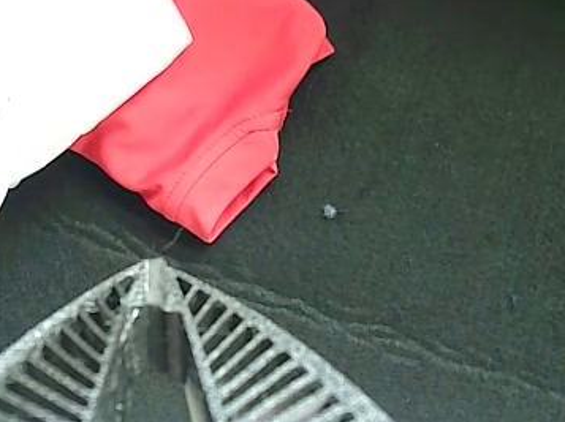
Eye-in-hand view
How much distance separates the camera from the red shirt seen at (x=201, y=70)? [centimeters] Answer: About 35.6 centimeters from the camera.
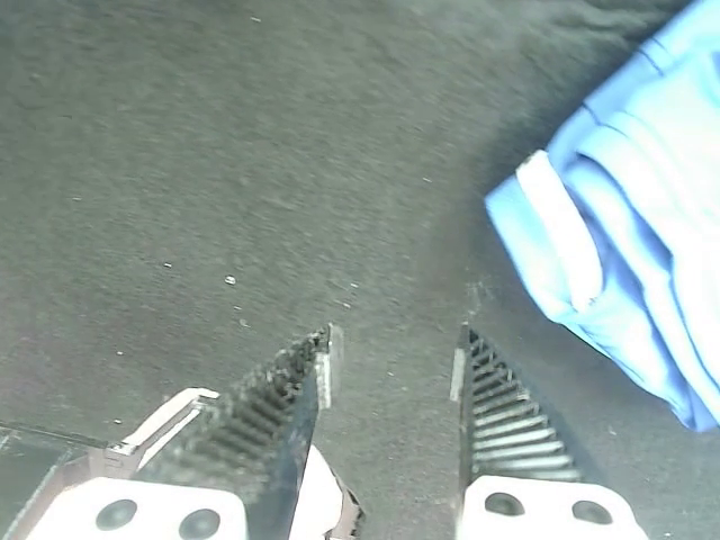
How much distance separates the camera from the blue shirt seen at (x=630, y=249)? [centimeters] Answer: About 16.0 centimeters from the camera.
